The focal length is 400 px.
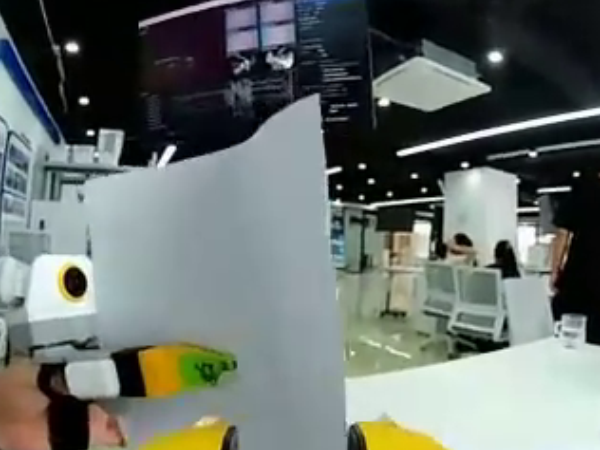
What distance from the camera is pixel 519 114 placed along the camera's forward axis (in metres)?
4.156

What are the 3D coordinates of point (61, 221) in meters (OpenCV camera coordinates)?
(-2.618, -0.069, 3.852)

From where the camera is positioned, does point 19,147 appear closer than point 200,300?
No

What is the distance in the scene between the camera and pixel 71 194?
454.2 centimetres

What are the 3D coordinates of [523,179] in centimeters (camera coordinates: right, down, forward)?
(368.8, -78.9, 586.7)

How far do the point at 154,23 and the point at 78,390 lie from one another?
3.205 feet

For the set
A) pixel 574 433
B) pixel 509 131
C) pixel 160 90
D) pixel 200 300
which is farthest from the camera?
pixel 509 131

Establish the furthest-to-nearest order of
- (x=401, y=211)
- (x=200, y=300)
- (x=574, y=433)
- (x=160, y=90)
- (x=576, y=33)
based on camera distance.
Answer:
(x=401, y=211) > (x=576, y=33) > (x=160, y=90) > (x=574, y=433) > (x=200, y=300)

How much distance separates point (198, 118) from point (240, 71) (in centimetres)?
15.4

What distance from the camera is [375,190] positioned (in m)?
5.726

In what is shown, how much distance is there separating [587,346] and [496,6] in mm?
2592

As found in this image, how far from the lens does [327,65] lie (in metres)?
0.809

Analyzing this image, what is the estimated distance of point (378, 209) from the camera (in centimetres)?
552.8

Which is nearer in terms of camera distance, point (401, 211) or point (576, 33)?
point (576, 33)

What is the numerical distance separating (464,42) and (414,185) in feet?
9.603

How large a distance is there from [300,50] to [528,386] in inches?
33.19

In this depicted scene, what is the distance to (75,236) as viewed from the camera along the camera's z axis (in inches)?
153.65

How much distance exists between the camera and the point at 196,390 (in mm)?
200

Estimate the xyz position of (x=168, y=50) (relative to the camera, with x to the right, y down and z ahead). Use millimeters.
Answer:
(-328, -443, 900)

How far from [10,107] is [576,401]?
3825 mm

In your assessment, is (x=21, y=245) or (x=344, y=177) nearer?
(x=21, y=245)

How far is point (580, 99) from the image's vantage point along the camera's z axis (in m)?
3.434

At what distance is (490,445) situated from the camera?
1.403 ft
